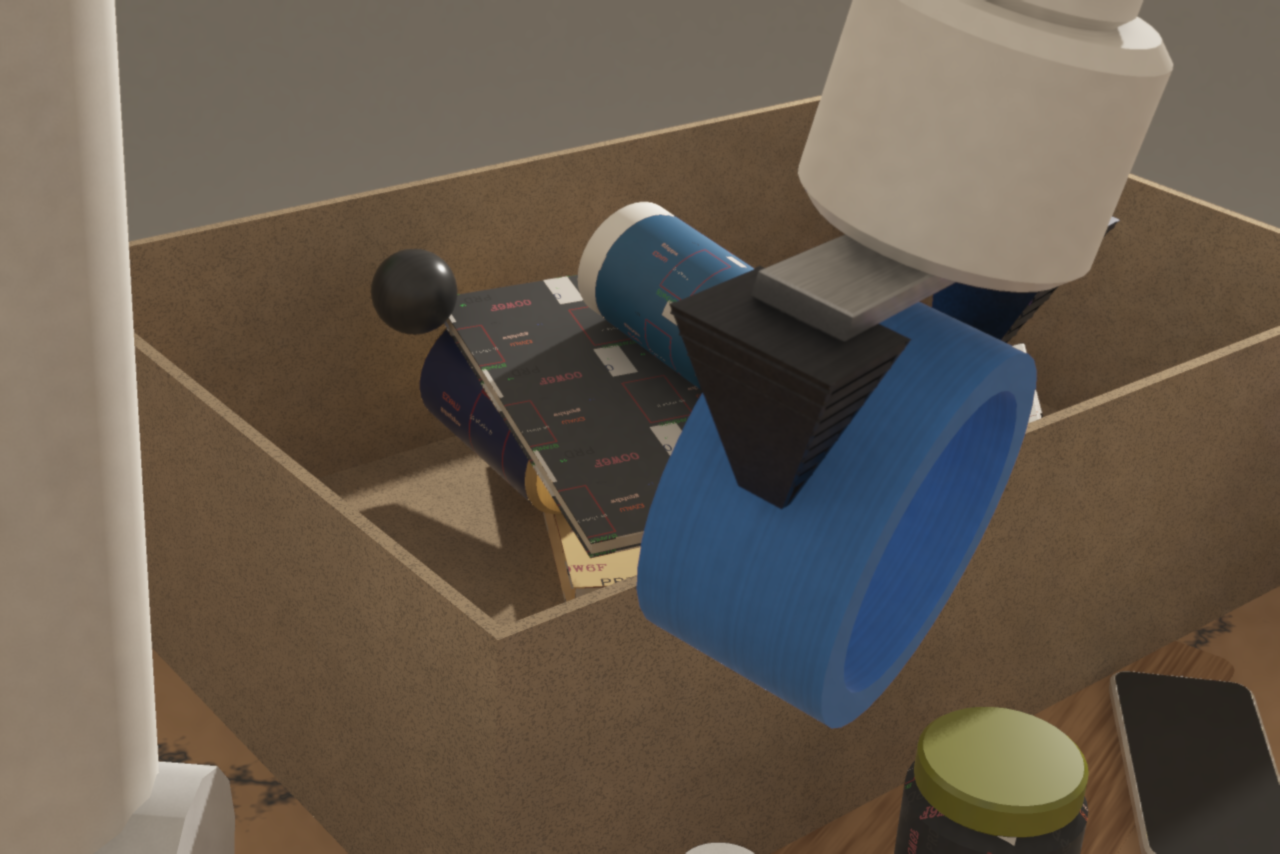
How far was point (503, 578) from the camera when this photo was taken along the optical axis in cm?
98.9

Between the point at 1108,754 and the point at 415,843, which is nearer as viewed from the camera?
the point at 415,843

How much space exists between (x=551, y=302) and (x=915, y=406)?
65.8 centimetres

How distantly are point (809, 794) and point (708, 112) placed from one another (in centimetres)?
353.8

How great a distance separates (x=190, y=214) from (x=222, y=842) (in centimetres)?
300.8

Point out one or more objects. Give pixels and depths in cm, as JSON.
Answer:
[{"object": "jar", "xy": [993, 787], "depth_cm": 69.2}]

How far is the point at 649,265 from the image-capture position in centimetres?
94.9

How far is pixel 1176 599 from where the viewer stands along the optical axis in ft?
3.141

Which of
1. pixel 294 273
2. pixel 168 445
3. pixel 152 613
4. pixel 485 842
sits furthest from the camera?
pixel 294 273

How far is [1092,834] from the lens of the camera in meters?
0.831

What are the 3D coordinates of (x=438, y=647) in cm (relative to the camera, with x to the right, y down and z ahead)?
(-7.4, 8.1, 68.0)

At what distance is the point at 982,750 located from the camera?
2.337ft

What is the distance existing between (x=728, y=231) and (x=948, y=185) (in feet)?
2.820

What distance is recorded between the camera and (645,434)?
929 millimetres

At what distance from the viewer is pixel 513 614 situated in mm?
959

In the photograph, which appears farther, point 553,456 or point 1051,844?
point 553,456

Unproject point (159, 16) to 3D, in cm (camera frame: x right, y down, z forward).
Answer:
(-122.0, -104.3, 469.6)

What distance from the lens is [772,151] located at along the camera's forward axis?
1208 mm
